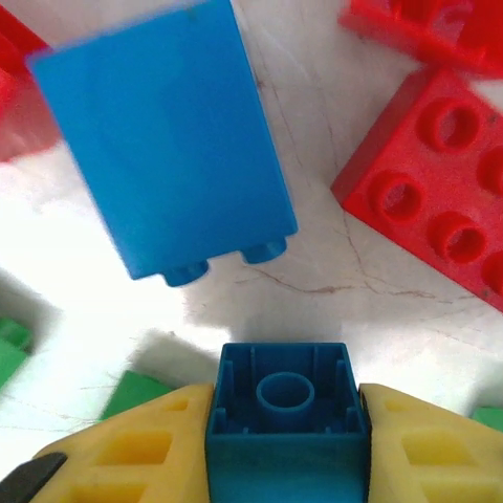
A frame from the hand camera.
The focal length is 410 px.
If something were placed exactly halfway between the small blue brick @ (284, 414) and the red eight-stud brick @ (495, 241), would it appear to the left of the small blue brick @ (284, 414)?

no

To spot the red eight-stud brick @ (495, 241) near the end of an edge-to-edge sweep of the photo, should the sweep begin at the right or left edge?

left

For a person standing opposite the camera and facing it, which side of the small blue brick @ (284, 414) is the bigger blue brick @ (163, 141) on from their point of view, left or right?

right

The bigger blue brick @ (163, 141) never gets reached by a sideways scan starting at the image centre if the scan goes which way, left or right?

right

